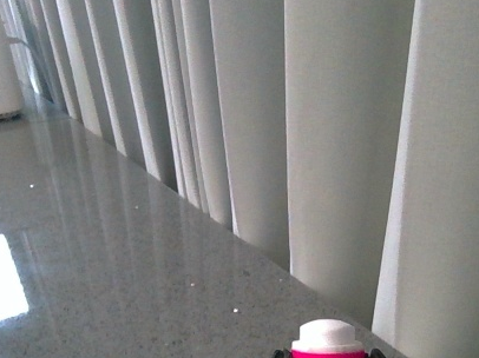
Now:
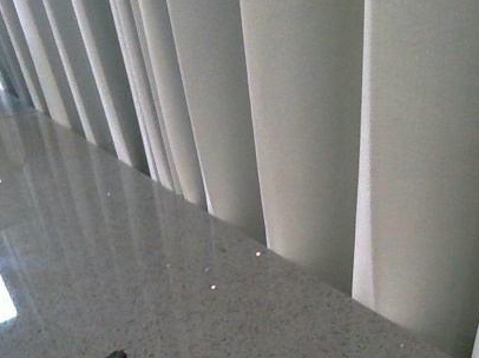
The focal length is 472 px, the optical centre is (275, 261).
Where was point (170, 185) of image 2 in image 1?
[197, 203]
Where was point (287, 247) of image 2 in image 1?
[310, 276]
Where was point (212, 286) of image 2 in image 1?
[235, 310]
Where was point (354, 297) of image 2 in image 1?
[374, 332]
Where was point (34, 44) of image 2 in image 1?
[75, 54]
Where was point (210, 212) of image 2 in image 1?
[235, 233]
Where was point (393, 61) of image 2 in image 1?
[434, 110]
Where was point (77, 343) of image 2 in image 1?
[100, 356]
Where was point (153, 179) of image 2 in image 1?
[181, 195]
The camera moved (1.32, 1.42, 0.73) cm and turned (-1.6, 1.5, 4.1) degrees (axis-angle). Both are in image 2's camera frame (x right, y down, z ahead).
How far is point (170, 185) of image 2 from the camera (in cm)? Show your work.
In image 1: (197, 203)
Lens distortion: small
With the camera's turn undone = (197, 203) rotated by (1.6, -1.5, -4.1) degrees = (179, 195)
Parallax in y = 195 - 185 = 10 px
Pixels from centre = 195 - 261 = -66 px
Depth = (focal length * move down - pixels from centre * move ahead) / parallax = (472 * 1.42 - (-66) * 0.73) / 10 = (670.24 - (-48.18)) / 10 = 718.42 / 10 = 71.8 cm
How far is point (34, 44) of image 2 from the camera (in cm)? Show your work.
In image 1: (75, 54)
Lens distortion: small
With the camera's turn undone = (75, 54) rotated by (1.6, -1.5, -4.1) degrees = (42, 51)
Parallax in x = 42 - 34 = 8 px, too small to triangulate
Estimated depth ~ 95.9 cm
